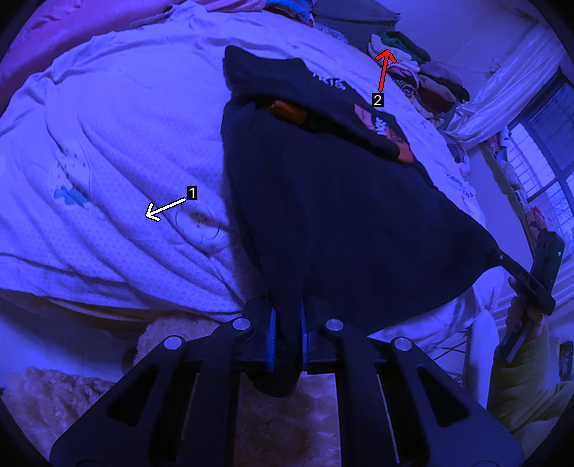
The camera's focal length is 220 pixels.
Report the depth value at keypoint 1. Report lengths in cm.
12.5 centimetres.

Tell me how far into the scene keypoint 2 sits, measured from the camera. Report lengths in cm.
122.2 centimetres.

